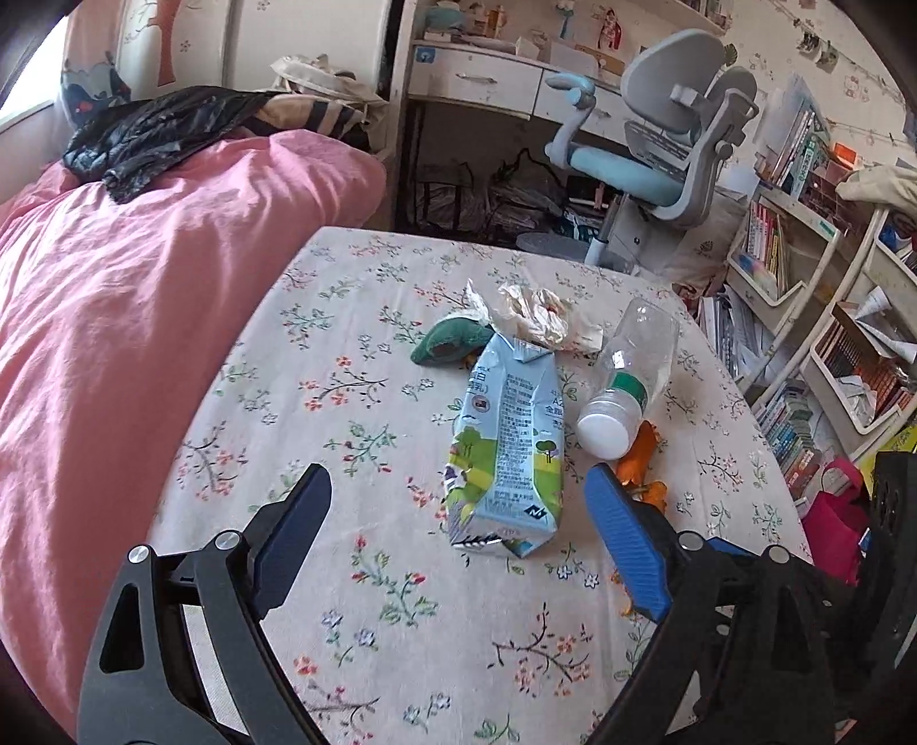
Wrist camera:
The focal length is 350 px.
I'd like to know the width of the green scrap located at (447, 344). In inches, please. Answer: Around 1.2in, I'd say.
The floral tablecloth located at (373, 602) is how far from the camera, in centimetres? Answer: Depth: 14.0cm.
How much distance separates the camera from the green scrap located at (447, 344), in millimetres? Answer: The camera is 234mm from the green scrap located at (447, 344).
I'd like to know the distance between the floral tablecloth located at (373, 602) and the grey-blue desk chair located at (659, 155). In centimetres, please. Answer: Best guess: 92.9cm.
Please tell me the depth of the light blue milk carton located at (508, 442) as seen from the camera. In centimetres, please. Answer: 18.4cm, roughly.
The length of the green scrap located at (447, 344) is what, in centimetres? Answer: 5.6cm, roughly.
